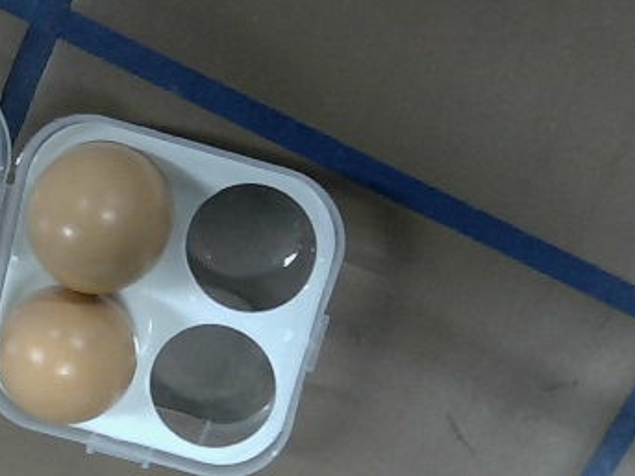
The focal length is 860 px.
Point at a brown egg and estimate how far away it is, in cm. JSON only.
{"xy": [97, 213], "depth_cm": 23.5}
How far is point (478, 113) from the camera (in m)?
0.282
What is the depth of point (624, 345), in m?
0.297
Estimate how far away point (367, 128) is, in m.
0.284
